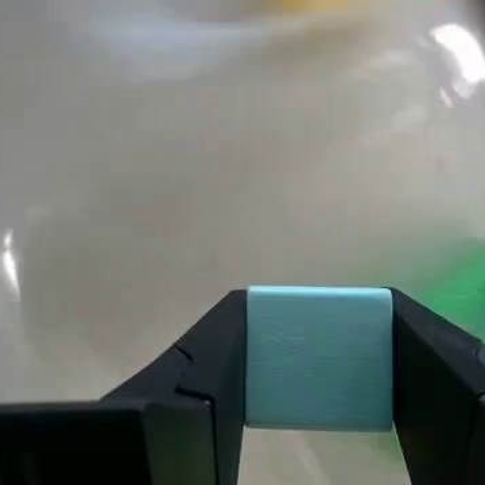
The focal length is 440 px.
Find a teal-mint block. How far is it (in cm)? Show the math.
Position in the image: (318, 356)
Endpoints: (319, 287), (319, 430)
Size in the image = 430 - 287 = 143 px
Real size ~ 2.8 cm
Depth = focal length * real size / size in the image = 440 * 2.8 / 143 = 8.6 cm
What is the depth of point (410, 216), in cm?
27.5
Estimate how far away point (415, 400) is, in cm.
8.0
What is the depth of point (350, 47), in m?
0.25
